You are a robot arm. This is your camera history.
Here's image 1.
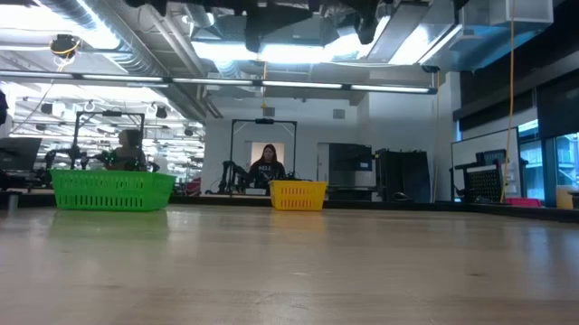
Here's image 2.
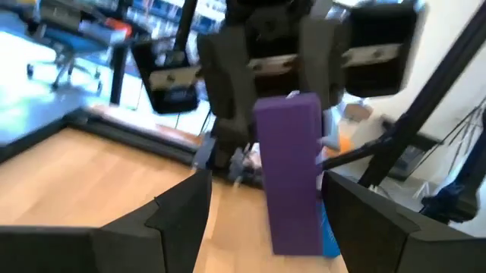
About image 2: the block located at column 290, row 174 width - 2.4 centimetres.
